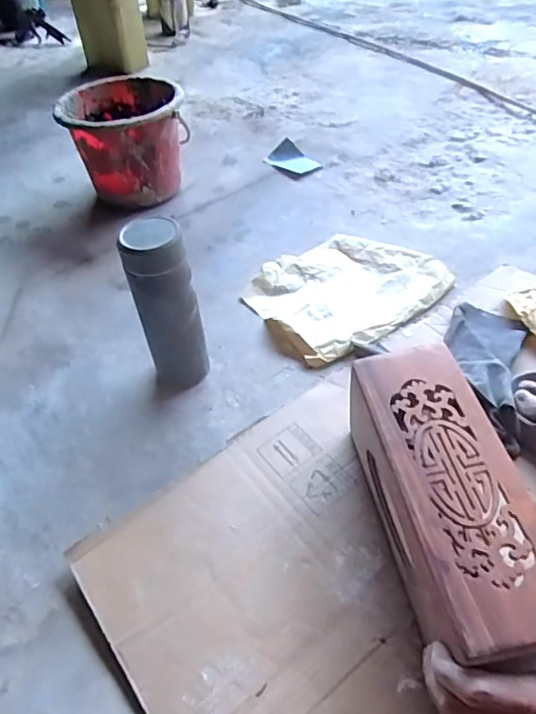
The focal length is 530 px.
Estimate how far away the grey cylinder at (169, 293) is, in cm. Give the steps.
Edge pixels: (144, 218), (187, 389)
True size ~ 20.6 cm
Apparent size = sqrt((187 - 144)**2 + (389 - 218)**2) = 176 px
Distance = focal length * true size / apparent size = 530 * 20.6 / 176 = 62.0 cm
